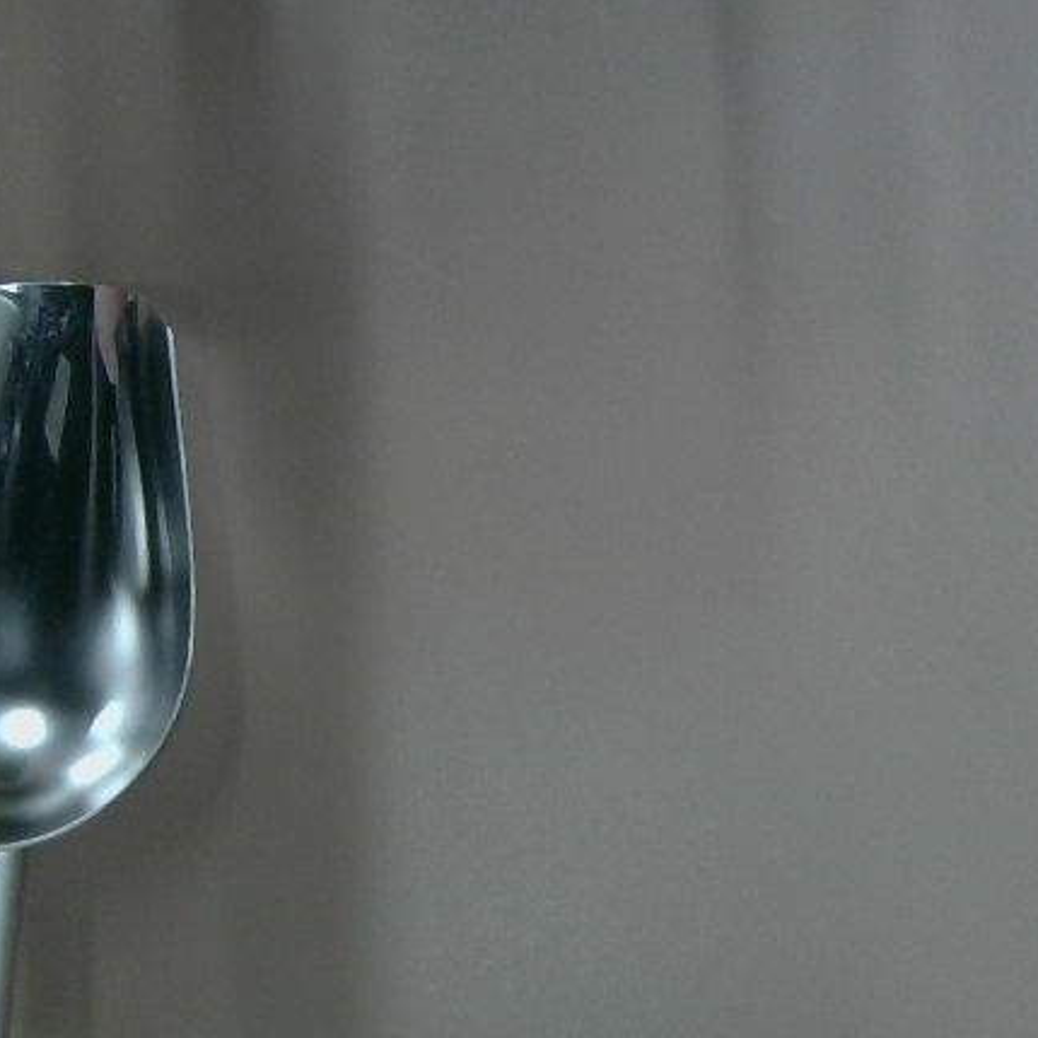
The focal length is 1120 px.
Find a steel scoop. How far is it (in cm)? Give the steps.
Location: (13, 580)
Endpoints: (13, 283), (13, 947)
Span in the image = 947 − 283 = 664 px
Actual span ≈ 16.9 cm
Distance from the camera = focal length × actual span ÷ span in the image = 1120 × 16.9 ÷ 664 = 28.5 cm
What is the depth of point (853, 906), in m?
0.326
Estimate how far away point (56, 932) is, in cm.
31.5
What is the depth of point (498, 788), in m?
0.320
